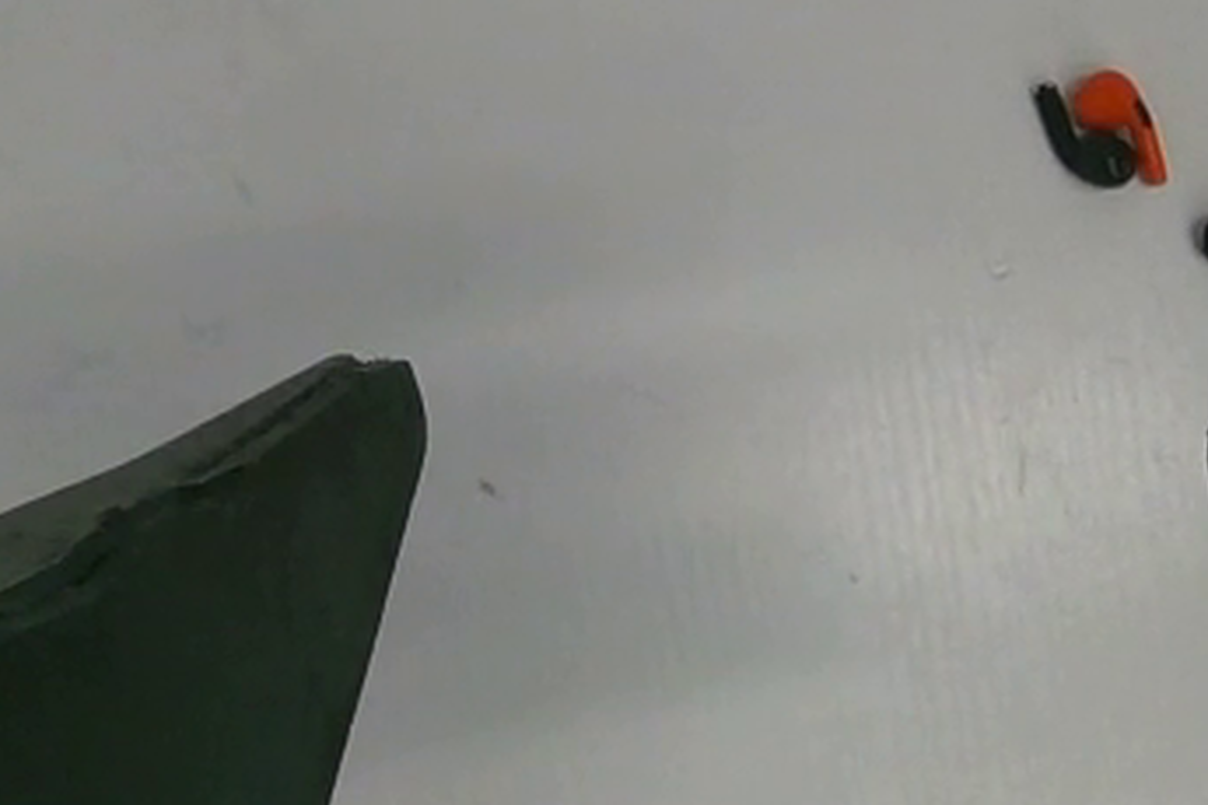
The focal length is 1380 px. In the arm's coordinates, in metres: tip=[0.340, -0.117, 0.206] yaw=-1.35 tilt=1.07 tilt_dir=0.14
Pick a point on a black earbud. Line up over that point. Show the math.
Black earbud: pixel (1101, 155)
Going straight down, the gripper lands at: (693, 437)
Gap right in the image ≈ 0.101 m
Gap up in the image ≈ 0.071 m
Image right, in the arm's axes = (cos(yaw), sin(yaw)) = (cos(-1.35), sin(-1.35)) = (0.219, -0.976)
Image up, in the arm's axes = (-sin(yaw), cos(yaw)) = (0.976, 0.219)
Move = gap right × image right + gap up × image up = 0.101 × (0.219, -0.976) + 0.071 × (0.976, 0.219) = (0.091, -0.083) m
Goal = tip + move = (0.340, -0.117) + (0.091, -0.083) = (0.431, -0.200) m
Length of the move = √(0.091² + (-0.083)²) = 0.123 m
Lined up before the move (within 0.02 m)? 0.123 ≥ 0.02, so no
